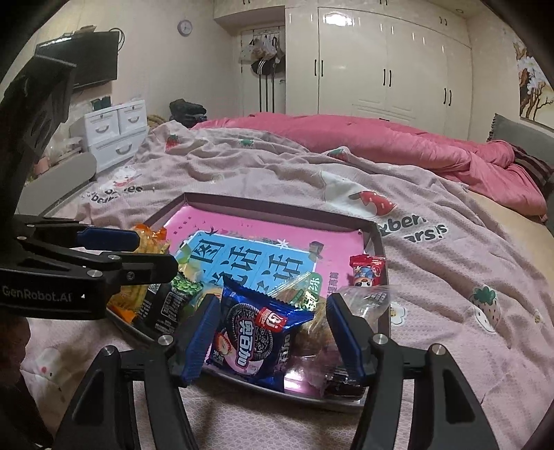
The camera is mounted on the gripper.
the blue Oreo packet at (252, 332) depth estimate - 0.133 meters.
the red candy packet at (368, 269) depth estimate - 0.189 meters.
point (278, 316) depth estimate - 0.134 meters.
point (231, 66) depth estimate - 2.411 meters.
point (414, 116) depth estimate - 1.774 meters.
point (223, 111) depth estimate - 2.668 meters.
